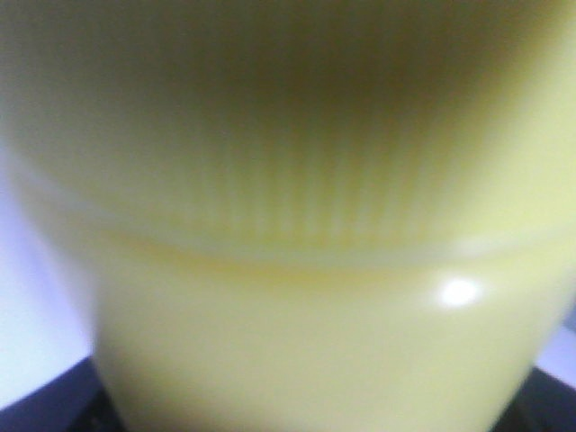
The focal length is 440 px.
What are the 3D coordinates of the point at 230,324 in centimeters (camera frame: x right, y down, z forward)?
(-1.4, 3.1, 11.7)

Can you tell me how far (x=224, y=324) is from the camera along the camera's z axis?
11.8cm

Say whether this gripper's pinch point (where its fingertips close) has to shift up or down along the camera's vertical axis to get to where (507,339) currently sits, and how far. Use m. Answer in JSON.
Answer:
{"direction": "down", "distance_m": 0.036}

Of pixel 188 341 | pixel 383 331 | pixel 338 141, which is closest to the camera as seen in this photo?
pixel 383 331

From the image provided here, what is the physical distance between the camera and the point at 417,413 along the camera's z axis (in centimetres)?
6.4

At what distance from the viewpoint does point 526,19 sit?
180 millimetres

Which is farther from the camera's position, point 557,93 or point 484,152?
point 484,152

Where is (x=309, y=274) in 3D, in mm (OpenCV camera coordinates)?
(7, 20, 126)

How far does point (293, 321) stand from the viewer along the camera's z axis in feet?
0.37

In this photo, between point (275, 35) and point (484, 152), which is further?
point (484, 152)

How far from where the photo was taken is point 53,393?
2.54 inches

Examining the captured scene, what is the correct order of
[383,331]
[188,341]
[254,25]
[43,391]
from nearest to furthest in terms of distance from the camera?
[43,391] → [383,331] → [188,341] → [254,25]

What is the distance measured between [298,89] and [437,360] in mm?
137

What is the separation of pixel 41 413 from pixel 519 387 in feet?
0.22

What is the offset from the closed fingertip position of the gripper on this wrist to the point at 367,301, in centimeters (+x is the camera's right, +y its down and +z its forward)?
(2.7, 0.3, 4.7)

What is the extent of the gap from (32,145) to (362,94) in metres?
0.17

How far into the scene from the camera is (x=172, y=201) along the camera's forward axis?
0.716 ft

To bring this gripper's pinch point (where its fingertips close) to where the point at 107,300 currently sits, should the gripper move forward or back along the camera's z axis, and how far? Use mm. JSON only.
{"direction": "forward", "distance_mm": 22}

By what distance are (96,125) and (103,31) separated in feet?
0.15

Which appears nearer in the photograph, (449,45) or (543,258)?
(449,45)

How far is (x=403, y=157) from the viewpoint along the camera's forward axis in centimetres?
15.6

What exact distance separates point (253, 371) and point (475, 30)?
166mm

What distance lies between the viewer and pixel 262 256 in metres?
0.13

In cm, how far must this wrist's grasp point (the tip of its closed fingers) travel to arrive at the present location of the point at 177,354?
3.1

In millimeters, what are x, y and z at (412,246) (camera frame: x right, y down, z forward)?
(66, 21, 229)

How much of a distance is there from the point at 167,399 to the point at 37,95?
19.6cm

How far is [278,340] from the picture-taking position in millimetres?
104
